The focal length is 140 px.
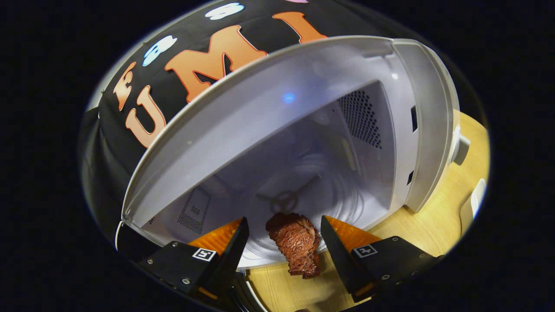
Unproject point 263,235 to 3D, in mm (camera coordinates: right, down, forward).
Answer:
(-30, 136, 198)

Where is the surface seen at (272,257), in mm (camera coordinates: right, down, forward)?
(-14, 158, 160)

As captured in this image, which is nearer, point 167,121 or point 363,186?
point 363,186

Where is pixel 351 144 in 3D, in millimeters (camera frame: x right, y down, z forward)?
(82, -23, 152)

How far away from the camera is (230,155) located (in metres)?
0.059

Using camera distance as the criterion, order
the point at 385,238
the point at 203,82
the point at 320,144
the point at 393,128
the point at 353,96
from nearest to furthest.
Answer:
the point at 393,128 < the point at 353,96 < the point at 385,238 < the point at 320,144 < the point at 203,82

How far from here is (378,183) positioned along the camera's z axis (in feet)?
0.435

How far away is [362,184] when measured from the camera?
179mm

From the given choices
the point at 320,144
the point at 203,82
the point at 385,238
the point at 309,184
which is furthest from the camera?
the point at 203,82

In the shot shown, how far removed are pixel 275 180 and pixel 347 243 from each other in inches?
8.62

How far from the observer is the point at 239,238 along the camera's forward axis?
109 mm

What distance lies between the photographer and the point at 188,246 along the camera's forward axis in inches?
2.53

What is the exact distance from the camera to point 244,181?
321 mm

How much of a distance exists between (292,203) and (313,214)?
4.5 cm

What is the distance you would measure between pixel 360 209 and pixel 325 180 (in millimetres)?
85

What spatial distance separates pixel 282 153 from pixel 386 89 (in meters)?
0.261

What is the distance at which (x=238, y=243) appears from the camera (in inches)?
4.06

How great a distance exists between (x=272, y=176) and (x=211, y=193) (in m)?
0.150

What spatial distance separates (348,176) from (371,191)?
2.13 inches

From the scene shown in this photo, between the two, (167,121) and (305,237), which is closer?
(305,237)

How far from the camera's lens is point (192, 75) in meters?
0.347

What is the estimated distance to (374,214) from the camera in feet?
0.471

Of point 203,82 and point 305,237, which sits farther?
point 203,82
